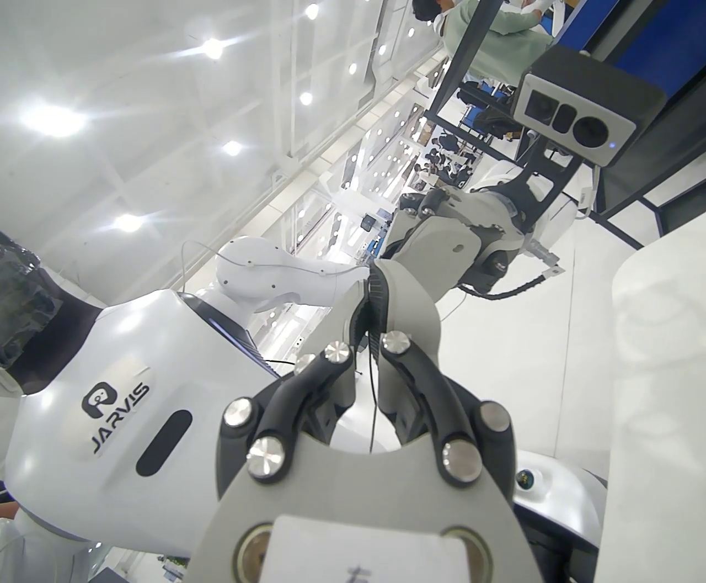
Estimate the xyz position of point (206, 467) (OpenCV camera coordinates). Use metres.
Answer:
(-0.167, 0.208, 0.279)

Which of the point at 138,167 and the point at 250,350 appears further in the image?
the point at 138,167

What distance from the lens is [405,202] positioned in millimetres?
186

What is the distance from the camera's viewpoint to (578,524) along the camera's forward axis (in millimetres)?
478

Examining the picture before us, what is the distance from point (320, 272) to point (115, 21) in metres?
3.455

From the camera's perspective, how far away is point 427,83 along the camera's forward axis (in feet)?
20.954

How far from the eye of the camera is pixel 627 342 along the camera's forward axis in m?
0.306

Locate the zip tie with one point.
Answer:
(375, 403)

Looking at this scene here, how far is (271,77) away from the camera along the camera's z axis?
3678 millimetres

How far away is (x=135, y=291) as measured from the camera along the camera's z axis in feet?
13.841

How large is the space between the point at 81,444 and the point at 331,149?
6.209 metres

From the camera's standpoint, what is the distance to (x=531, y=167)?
0.623 feet

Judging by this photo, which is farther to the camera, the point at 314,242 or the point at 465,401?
the point at 314,242

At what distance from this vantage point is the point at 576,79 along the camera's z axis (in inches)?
4.73

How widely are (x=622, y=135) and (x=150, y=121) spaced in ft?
13.369

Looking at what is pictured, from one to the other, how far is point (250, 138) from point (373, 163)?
3.219m

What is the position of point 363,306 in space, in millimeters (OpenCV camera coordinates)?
(3, 11, 112)

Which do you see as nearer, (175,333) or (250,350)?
(175,333)
